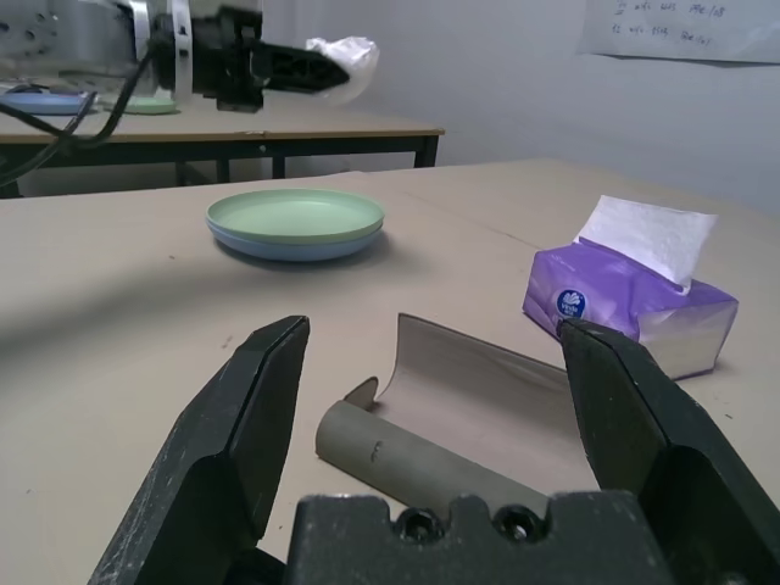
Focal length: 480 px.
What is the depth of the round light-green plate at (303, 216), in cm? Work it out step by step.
Real size ≈ 18.6 cm
Opposite edges: (207, 216), (383, 216)
Apparent size = 383 - 207 = 176 px
Distance from the camera = focal length × real size / apparent size = 480 × 18.6 / 176 = 50.7 cm
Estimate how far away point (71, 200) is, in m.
0.566
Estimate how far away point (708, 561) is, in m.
0.070
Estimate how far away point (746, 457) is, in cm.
28.2
